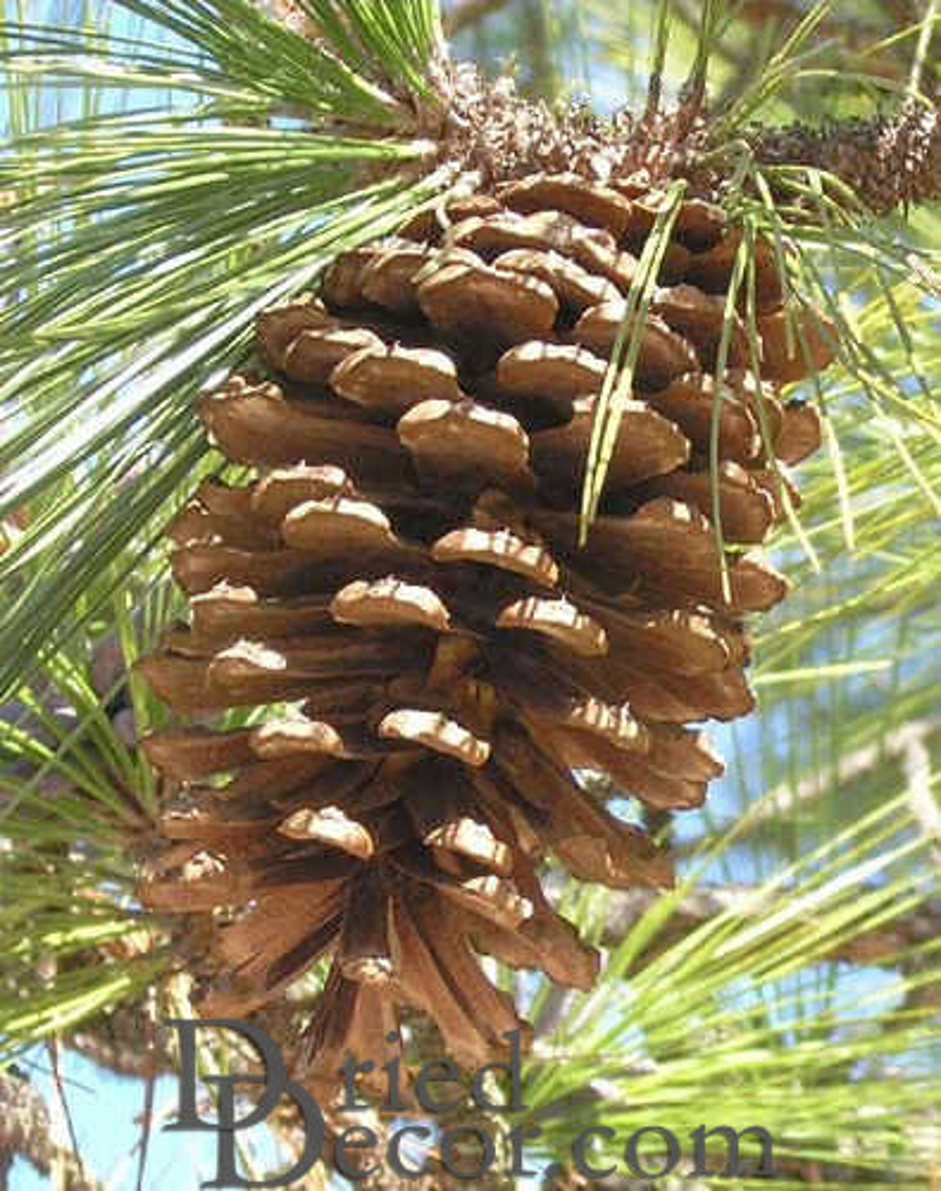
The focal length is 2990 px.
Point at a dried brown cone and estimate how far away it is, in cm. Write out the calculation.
Pixel: (465, 603)
Opposite edges: (308, 1075), (637, 182)
Apparent size = sqrt((637 - 308)^2 + (1075 - 182)^2) = 952 px
Physical size: about 17.5 cm
Depth = focal length * physical size / apparent size = 2990 * 17.5 / 952 = 55.0 cm
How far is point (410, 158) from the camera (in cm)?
59.3
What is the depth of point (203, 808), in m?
0.543
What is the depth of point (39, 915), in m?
0.717
